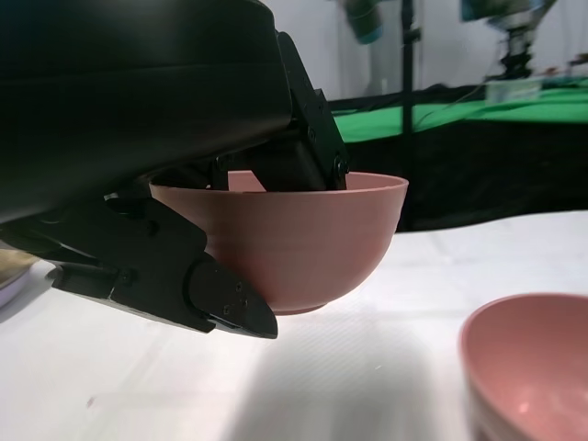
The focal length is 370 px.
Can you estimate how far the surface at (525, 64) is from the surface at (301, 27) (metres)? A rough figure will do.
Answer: 0.95 m
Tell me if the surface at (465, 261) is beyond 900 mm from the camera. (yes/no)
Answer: No
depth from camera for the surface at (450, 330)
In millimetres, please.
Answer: Roughly 281 mm.
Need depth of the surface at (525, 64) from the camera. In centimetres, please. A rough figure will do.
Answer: Close to 106 cm.
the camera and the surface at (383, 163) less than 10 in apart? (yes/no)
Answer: No
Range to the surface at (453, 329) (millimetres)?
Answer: Roughly 282 mm from the viewpoint.
